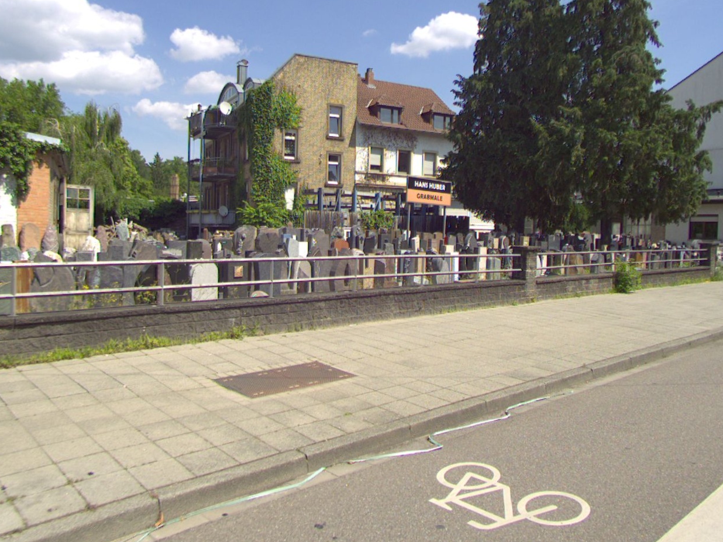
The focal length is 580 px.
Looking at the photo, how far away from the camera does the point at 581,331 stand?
8471 millimetres

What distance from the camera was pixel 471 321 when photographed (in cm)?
878

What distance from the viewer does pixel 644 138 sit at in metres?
22.5

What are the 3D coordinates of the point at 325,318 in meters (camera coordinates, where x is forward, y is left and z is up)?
(7.87, 0.50, -0.62)

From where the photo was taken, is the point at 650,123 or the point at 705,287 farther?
the point at 650,123

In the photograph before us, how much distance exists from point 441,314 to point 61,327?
5.58m

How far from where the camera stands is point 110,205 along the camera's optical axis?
139 ft

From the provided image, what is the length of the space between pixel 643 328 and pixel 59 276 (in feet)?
28.1

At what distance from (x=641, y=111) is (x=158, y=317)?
22.9 metres

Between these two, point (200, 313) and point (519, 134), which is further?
point (519, 134)

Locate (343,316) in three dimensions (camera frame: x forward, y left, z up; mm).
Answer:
(8101, 273, -598)

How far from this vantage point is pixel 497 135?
25.4 m

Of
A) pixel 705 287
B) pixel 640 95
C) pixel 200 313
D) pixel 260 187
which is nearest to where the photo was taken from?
pixel 200 313

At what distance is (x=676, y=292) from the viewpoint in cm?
1422

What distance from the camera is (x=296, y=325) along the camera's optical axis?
24.6ft

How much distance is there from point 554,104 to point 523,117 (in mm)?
1355

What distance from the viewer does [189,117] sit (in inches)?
1662

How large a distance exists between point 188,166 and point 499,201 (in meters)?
25.0

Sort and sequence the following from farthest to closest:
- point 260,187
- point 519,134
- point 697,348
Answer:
point 260,187, point 519,134, point 697,348

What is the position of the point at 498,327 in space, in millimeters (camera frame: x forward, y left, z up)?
(8415, -1902, -751)

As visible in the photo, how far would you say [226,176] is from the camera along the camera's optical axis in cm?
3980

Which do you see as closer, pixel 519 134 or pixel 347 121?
pixel 519 134

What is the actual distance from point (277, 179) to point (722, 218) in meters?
27.0
